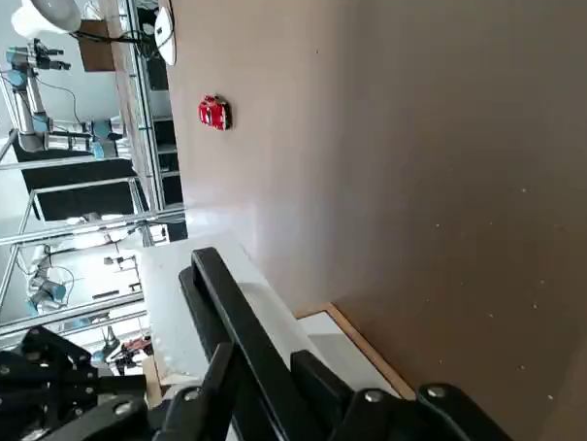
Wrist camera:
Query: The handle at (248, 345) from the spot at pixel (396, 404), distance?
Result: Roughly 6.7 centimetres in a straight line.
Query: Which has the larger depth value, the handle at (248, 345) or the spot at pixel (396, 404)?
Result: That's the handle at (248, 345).
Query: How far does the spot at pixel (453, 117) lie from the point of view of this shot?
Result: Somewhere near 23.2 centimetres.
